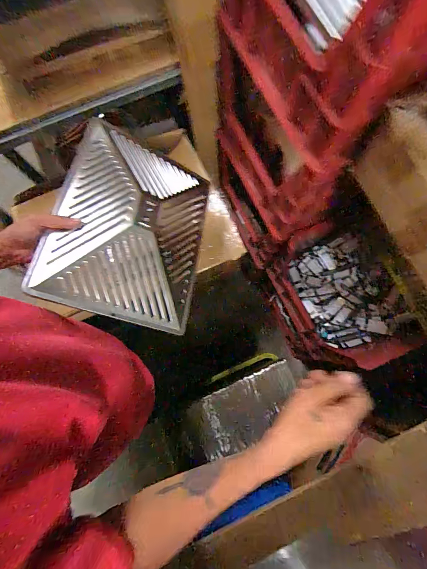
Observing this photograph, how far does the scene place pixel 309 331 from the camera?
1094mm

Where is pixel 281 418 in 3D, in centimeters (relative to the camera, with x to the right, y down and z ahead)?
(8.8, 17.4, 38.2)

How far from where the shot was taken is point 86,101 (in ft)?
2.999

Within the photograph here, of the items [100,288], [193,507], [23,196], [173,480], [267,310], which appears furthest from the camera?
[267,310]

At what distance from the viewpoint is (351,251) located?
39.33 inches

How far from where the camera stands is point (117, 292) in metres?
0.556

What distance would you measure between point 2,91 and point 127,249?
743 mm

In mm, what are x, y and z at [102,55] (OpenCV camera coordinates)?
(-314, -649, 837)

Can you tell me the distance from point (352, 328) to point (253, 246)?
0.469 metres

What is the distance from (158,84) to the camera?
2.836ft

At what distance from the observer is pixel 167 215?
628mm

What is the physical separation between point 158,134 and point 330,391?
38.99 inches

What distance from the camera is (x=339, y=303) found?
1.027 m

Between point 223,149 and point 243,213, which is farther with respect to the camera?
point 243,213

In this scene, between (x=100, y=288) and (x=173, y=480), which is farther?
(x=100, y=288)

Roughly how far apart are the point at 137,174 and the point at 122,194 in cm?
6.0

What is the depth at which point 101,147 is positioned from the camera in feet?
2.044

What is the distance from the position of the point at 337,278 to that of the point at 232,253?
1.327 feet

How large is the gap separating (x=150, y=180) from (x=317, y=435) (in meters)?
0.555

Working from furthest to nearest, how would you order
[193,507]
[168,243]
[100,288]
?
[168,243], [100,288], [193,507]

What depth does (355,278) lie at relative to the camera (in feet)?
3.291

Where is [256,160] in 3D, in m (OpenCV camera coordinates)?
(0.144, -0.418, 0.991)

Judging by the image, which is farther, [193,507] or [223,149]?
[223,149]
